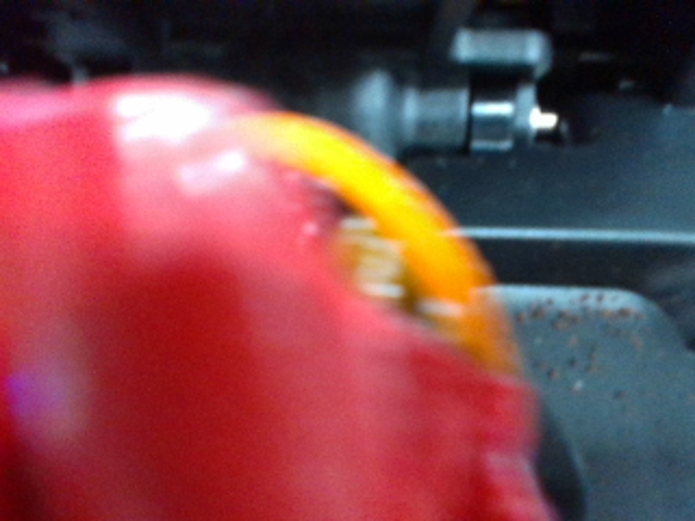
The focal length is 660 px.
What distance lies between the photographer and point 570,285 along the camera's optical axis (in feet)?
0.248

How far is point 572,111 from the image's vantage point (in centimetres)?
7.8

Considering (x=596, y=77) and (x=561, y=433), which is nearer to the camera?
(x=561, y=433)

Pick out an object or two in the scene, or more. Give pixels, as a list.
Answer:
- blurred red-topped pod (196,326)

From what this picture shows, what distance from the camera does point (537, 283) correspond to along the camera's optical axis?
0.076 metres

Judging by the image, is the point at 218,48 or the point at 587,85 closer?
the point at 218,48

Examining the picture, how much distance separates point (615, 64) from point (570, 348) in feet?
0.133

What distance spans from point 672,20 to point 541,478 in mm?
53

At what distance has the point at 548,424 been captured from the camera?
0.225 feet

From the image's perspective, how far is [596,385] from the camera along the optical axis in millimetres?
70

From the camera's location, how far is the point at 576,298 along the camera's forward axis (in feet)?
0.247

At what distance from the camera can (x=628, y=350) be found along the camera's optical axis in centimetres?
7.2

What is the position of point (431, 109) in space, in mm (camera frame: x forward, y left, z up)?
(74, -8, 17)

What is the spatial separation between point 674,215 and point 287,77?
0.043 m

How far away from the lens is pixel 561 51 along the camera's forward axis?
88 mm

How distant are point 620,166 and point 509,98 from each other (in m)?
0.014

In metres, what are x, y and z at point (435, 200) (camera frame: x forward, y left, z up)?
(0.071, -0.008, 0.006)
